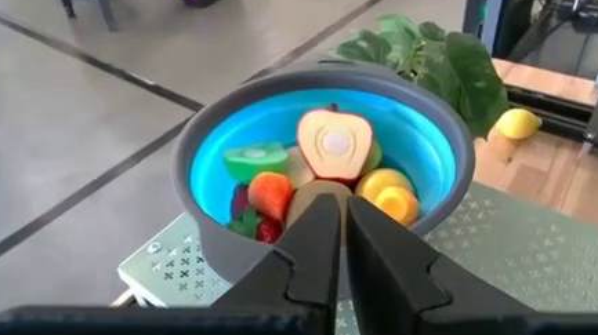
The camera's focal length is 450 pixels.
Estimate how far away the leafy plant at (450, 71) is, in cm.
45.6
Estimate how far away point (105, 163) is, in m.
2.072
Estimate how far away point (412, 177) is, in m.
0.340
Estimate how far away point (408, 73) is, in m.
0.416
